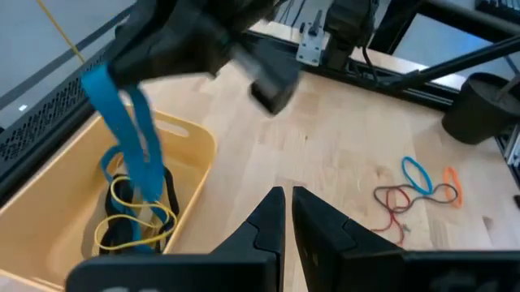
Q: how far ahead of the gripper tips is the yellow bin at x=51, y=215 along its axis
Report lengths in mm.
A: 133 millimetres
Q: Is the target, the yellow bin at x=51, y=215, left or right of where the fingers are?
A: left
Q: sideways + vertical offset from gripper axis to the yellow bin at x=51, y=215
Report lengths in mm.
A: 229 millimetres to the left; 102 millimetres down
